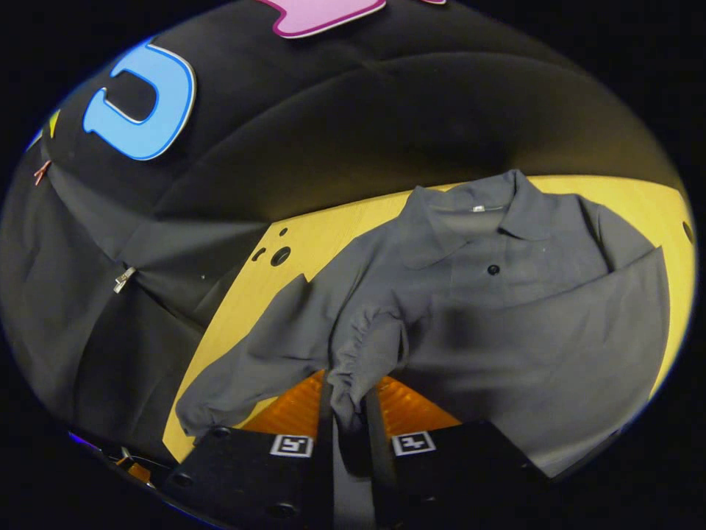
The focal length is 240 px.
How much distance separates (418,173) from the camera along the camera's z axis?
0.341 metres

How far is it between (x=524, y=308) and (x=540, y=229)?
121 millimetres

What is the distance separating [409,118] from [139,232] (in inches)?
29.65

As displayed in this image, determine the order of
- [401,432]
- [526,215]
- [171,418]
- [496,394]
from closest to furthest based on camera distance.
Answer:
[401,432] → [496,394] → [526,215] → [171,418]

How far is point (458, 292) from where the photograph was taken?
0.233m

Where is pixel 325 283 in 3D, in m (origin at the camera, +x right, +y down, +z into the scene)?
(-0.038, 0.028, 0.325)

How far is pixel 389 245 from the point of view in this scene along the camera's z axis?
0.331 m

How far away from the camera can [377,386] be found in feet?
0.356

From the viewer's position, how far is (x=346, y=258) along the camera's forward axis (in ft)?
1.129

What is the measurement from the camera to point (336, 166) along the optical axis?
0.349 meters

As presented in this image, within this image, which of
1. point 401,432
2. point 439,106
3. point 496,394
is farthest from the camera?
point 439,106

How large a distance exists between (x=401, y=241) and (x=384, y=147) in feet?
0.502

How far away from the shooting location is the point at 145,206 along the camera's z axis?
0.441 metres

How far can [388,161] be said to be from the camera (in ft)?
1.063

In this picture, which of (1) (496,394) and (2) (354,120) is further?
(2) (354,120)

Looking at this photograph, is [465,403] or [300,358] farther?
[300,358]

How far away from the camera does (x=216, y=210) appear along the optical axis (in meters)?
0.501

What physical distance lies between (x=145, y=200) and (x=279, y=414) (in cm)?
66.6

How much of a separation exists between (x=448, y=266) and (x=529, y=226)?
0.409ft

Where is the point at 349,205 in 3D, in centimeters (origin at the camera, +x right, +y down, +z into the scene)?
(-0.6, -14.0, 47.4)

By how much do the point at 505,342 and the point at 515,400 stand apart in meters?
0.062

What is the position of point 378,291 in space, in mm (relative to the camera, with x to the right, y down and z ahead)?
(31, 36, 286)
